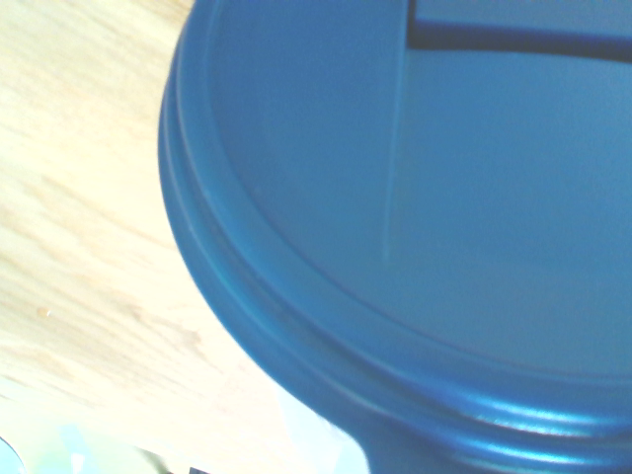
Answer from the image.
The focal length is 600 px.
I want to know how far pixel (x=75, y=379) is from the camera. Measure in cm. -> about 38.7 cm
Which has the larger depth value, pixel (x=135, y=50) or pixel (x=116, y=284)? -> pixel (x=116, y=284)
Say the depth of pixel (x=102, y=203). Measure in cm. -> about 33.9 cm
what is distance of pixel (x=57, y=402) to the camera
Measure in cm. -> about 39.4 cm
